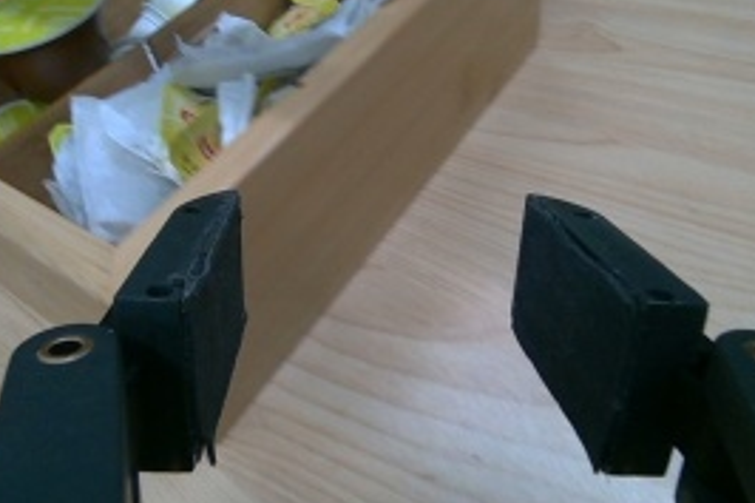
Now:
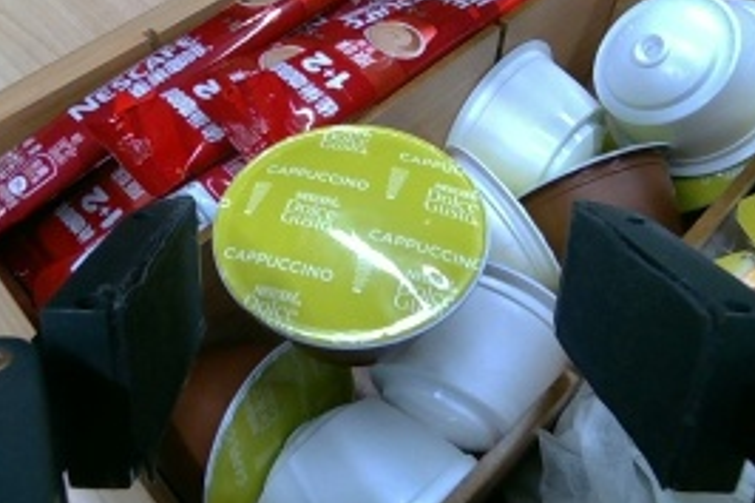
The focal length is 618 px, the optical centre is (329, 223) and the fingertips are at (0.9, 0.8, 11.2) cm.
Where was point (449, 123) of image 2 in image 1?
out of view
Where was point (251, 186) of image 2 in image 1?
out of view
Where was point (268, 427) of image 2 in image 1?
[11, 131]
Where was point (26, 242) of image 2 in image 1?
out of view
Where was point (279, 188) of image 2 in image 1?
out of view
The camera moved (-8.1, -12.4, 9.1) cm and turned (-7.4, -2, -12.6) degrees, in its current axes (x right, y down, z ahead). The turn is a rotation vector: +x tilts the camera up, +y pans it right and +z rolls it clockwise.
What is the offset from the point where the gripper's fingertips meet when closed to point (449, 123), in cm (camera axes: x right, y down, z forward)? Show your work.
Same point in image 1: out of view, so can't triangulate
Depth ~ 17.5 cm
Right of the camera = (x - centre x) * depth / focal length = (449 - 329) * 17.5 / 618 = 3.4 cm
Down from the camera = (y - centre y) * depth / focal length = (123 - 223) * 17.5 / 618 = -2.8 cm
Offset = (right, down, depth) - fingertips = (3.4, -2.8, 17.5) - (0.9, 0.8, 11.2) = (2.5, -3.6, 6.3) cm
Between the fingers? no
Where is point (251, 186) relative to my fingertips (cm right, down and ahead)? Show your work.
Same point in image 1: out of view, so can't triangulate
Depth ~ 12.5 cm
Right of the camera = (x - centre x) * depth / focal length = (251 - 329) * 12.5 / 618 = -1.6 cm
Down from the camera = (y - centre y) * depth / focal length = (186 - 223) * 12.5 / 618 = -0.7 cm
Offset = (right, down, depth) - fingertips = (-1.6, -0.7, 12.5) - (0.9, 0.8, 11.2) = (-2.5, -1.5, 1.3) cm
Between the fingers? no
